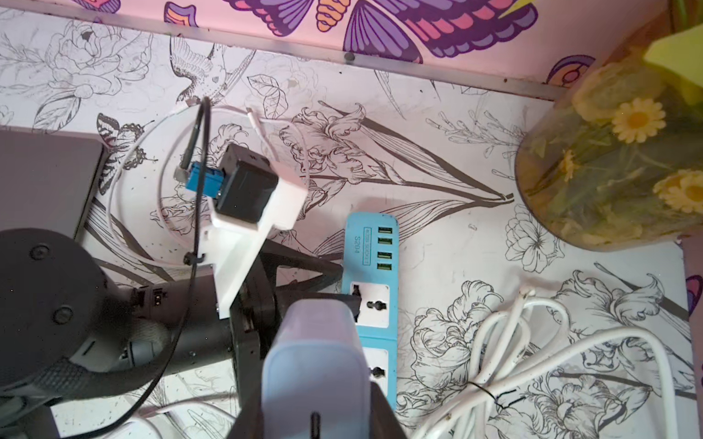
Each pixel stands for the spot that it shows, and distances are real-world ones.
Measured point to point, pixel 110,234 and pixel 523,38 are 482 millimeters apart.
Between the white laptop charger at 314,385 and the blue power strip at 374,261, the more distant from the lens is the blue power strip.
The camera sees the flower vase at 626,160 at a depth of 245 millimeters.
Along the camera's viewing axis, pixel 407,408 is 278 millimeters out.
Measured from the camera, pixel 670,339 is 316 millimeters away.
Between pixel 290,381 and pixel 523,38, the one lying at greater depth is pixel 523,38.
